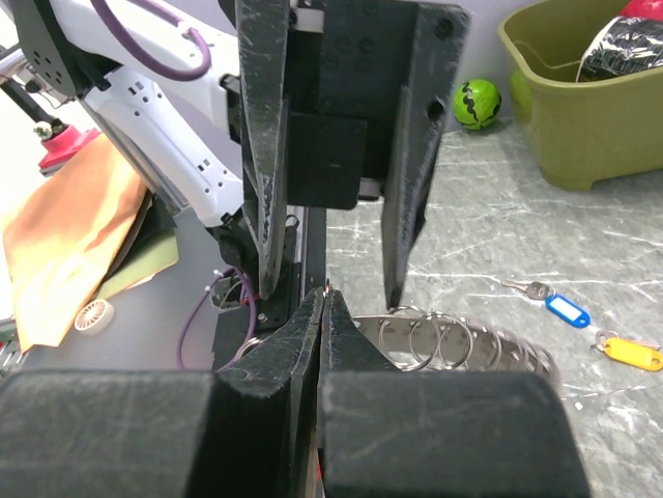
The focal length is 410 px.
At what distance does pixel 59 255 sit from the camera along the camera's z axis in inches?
30.45

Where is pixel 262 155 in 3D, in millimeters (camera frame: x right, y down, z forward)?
(-31, -37, 164)

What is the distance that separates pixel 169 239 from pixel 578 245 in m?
0.688

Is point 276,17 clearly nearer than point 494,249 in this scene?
Yes

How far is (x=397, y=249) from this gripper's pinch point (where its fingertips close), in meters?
0.034

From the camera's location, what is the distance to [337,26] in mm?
173

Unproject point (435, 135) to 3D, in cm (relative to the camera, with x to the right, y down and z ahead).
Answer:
(4.0, -4.6, 16.9)

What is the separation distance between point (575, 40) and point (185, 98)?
0.614m

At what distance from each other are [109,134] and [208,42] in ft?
1.530

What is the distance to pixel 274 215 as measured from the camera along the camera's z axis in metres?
0.161

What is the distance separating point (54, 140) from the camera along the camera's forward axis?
4.047 ft

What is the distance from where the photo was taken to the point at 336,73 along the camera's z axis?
0.183 metres

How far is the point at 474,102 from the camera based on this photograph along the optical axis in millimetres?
672

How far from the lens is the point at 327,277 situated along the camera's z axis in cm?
59.7

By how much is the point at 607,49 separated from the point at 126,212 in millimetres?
863

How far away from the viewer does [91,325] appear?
26.11 inches

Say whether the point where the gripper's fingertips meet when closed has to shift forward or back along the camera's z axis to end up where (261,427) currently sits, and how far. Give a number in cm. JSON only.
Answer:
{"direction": "back", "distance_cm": 10.0}

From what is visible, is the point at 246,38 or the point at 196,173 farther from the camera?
the point at 196,173

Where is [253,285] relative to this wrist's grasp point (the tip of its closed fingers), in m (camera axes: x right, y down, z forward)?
(-0.119, 0.038, 0.442)

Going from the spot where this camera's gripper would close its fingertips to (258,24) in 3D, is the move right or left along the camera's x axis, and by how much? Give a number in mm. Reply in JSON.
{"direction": "left", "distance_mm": 27}

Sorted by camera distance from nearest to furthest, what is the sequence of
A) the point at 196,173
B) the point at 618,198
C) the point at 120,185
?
the point at 196,173 < the point at 618,198 < the point at 120,185

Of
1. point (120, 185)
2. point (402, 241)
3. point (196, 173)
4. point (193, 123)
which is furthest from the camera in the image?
point (120, 185)

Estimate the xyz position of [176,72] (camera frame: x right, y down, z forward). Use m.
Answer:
(-0.132, -0.142, 0.327)

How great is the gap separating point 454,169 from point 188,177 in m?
0.419

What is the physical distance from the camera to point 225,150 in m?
0.801

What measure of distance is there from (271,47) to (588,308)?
0.432 metres

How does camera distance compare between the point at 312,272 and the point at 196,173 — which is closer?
the point at 196,173
